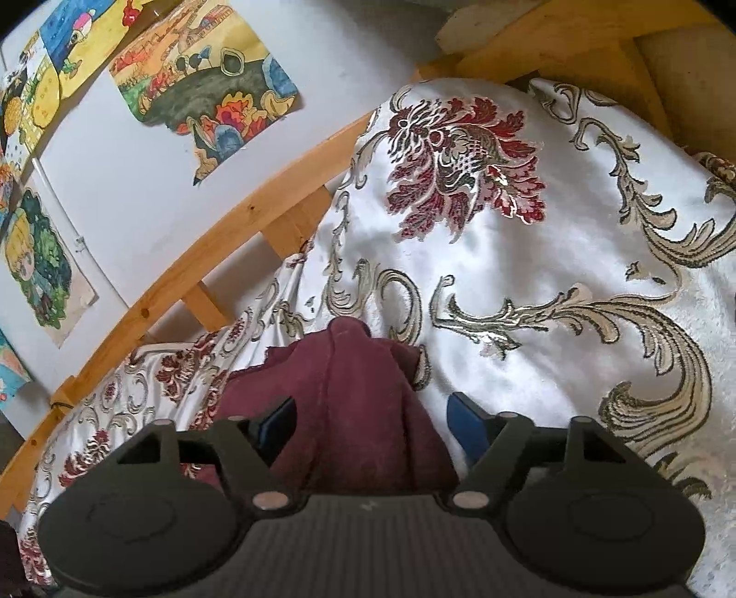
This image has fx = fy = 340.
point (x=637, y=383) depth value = 9 cm
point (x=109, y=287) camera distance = 56 cm
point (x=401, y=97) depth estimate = 31 cm
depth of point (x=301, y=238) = 49 cm
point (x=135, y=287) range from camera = 57 cm
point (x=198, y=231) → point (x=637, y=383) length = 62 cm
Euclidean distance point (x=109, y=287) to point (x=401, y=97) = 65 cm
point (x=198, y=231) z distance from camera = 53 cm
